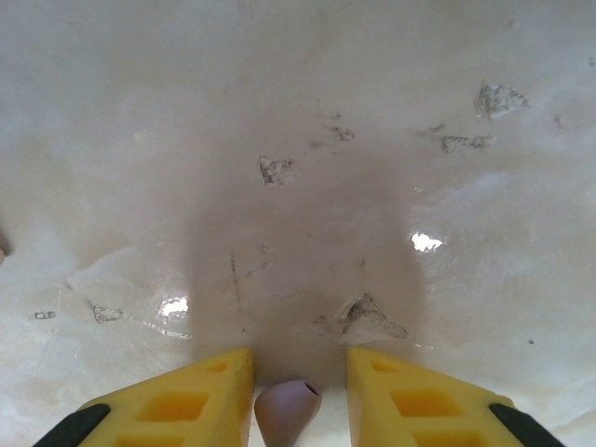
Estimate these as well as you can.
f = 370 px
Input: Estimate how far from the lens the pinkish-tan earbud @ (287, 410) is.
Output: Estimated at 0.088 meters.
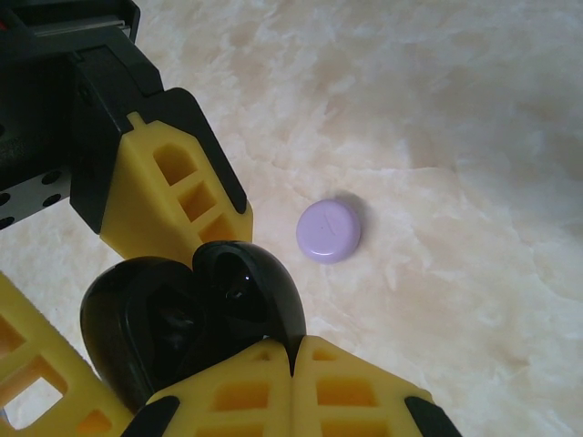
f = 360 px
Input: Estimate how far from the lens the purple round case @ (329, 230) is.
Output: Estimated at 0.262 meters.
